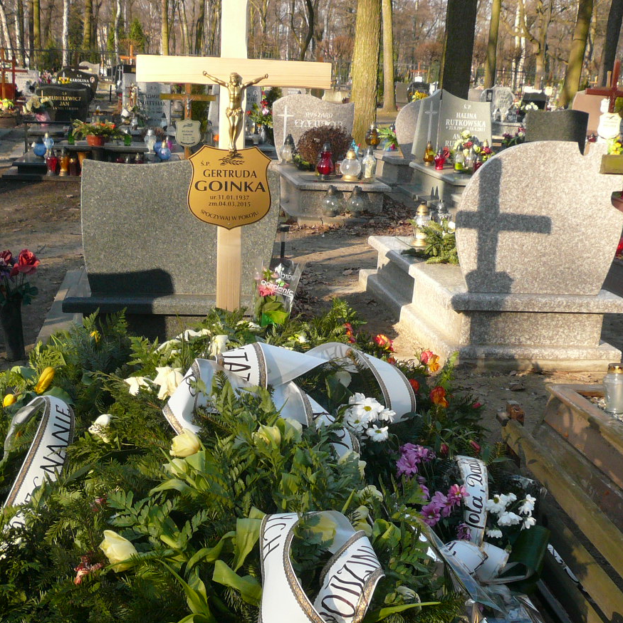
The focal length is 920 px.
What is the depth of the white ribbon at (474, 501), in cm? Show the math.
Opposite edges: (467, 456), (479, 546)
Actual size ≈ 25.4 cm
Size in the image = sqrt((479 - 467)^2 + (546 - 456)^2) = 91 px
Distance from the camera = focal length * actual size / size in the image = 920 * 25.4 / 91 = 256.8 cm
